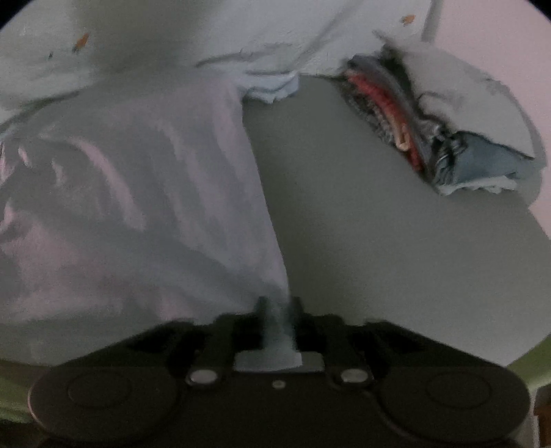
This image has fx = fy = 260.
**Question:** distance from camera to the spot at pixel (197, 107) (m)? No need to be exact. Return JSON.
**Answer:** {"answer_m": 0.35}

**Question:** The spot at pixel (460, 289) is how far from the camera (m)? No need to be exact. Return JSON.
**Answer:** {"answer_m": 0.21}

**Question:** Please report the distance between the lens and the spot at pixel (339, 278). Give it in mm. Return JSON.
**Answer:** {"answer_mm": 212}

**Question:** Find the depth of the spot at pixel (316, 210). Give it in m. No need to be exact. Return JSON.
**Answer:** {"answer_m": 0.26}

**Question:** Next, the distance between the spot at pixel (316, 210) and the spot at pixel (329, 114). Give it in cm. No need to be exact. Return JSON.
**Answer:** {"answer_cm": 24}

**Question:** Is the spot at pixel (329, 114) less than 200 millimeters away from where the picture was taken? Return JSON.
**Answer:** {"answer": false}

